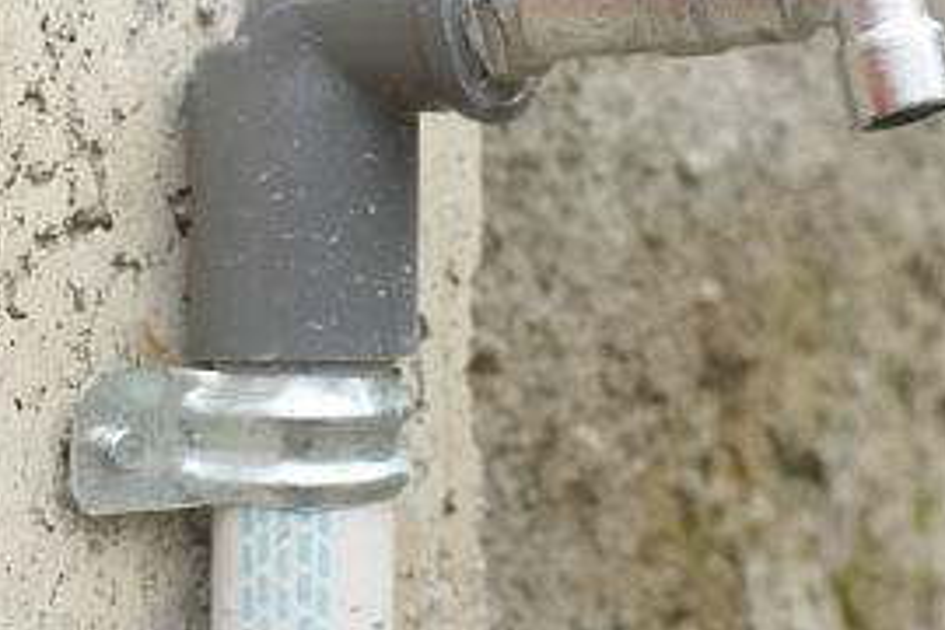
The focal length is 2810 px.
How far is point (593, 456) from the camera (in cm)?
50.9
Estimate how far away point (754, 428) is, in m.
0.574
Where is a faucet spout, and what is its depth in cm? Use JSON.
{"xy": [715, 1], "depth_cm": 38.1}
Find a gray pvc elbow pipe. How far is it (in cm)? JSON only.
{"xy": [330, 141], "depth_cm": 38.4}
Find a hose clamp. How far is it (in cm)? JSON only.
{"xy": [239, 439], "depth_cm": 37.7}
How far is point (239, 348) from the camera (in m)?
0.377
